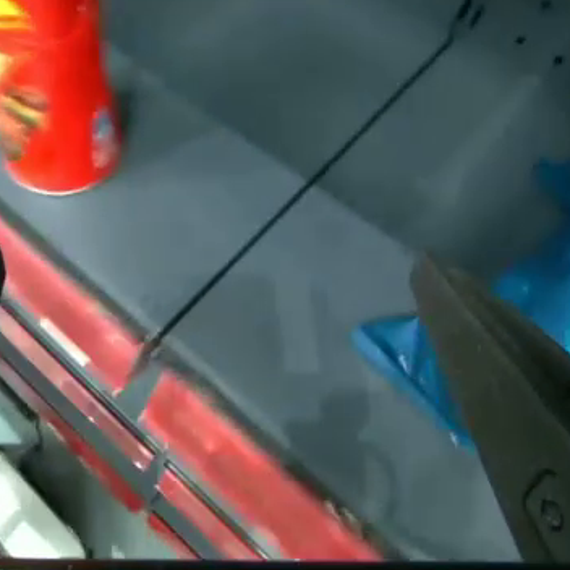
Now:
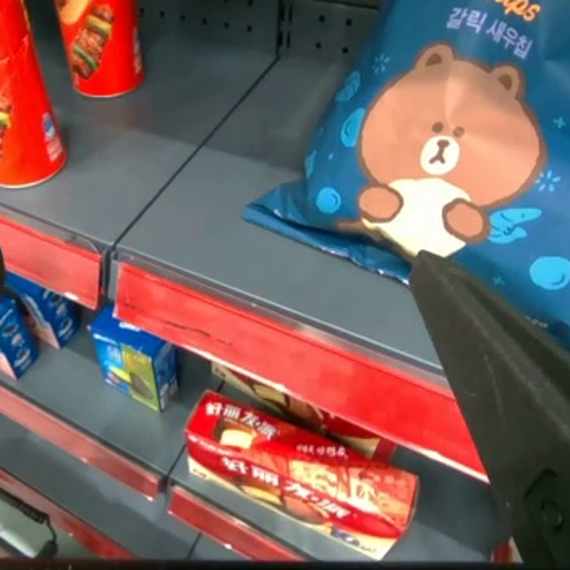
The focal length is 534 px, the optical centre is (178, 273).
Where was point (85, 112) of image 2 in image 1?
[161, 71]
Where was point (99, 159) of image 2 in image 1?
[165, 169]
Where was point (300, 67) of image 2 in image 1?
[480, 68]
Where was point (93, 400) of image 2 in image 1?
hidden
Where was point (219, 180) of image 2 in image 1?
[326, 254]
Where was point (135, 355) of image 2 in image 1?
hidden
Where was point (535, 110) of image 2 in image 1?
out of view
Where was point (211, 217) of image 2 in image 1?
[303, 321]
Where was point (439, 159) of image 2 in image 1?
out of view
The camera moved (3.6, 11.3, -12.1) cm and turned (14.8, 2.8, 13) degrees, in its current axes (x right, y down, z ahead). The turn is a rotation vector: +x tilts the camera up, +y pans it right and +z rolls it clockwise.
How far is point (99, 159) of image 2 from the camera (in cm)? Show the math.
In image 1: (165, 169)
Lens distortion: small
With the camera's turn undone = (165, 169) rotated by (-14.8, -2.8, -13) degrees = (132, 315)
Shift in y = 315 - 159 = 156 px
Pixels from centre = 315 - 273 = 42 px
Depth = (focal length * move down - pixels from centre * move ahead) / shift = (534 * 11.3 - 42 * (-12.1)) / 156 = (6034.2 - (-508.2)) / 156 = 6542.4 / 156 = 41.9 cm
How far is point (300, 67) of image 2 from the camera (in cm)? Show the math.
In image 1: (480, 68)
Lens distortion: small
With the camera's turn undone = (480, 68) rotated by (-14.8, -2.8, -13) degrees = (393, 164)
Shift in y = 164 - 67 = 97 px
Pixels from centre = 164 - 273 = -109 px
Depth = (focal length * move down - pixels from centre * move ahead) / shift = (534 * 11.3 - (-109) * (-12.1)) / 97 = (6034.2 - 1318.9) / 97 = 4715.3 / 97 = 48.6 cm
